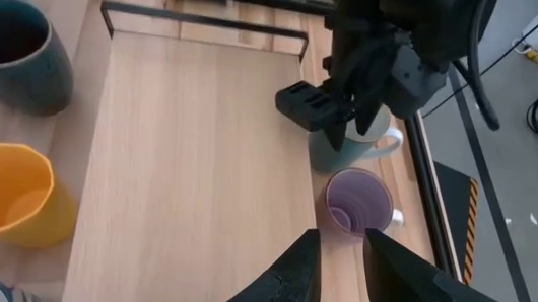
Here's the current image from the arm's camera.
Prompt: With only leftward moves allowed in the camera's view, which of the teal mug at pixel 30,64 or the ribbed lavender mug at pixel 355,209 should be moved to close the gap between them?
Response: the ribbed lavender mug

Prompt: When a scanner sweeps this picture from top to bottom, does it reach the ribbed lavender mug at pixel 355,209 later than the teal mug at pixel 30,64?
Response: yes

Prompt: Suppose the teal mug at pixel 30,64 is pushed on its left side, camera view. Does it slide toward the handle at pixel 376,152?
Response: yes

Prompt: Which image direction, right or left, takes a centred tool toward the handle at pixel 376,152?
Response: right

